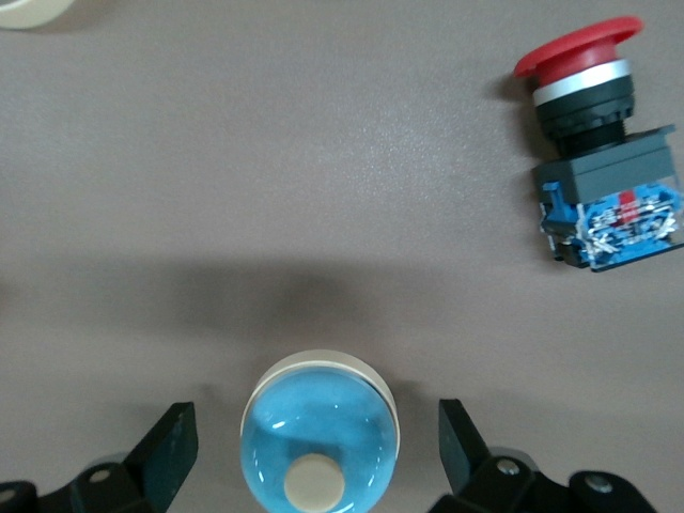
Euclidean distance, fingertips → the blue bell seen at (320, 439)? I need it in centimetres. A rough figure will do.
about 3 centimeters
